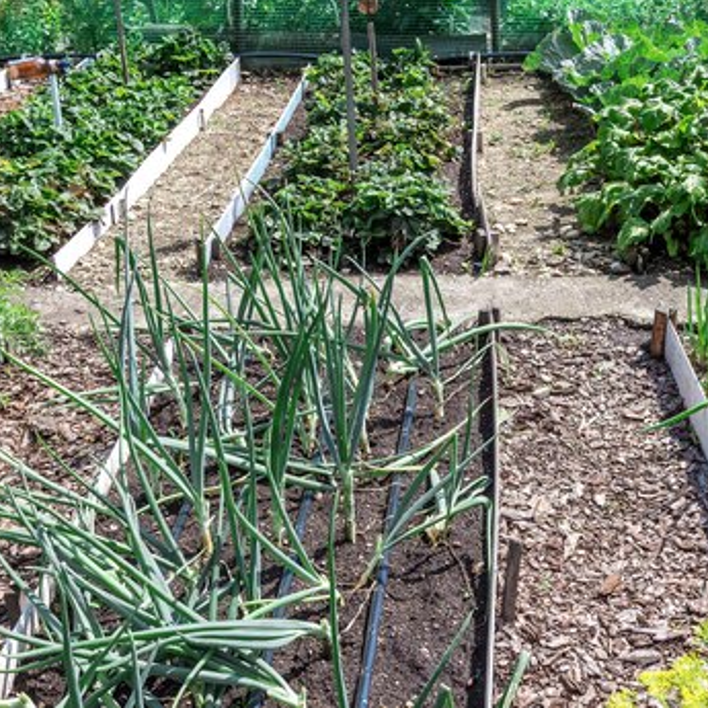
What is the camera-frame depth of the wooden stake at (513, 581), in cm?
297.7
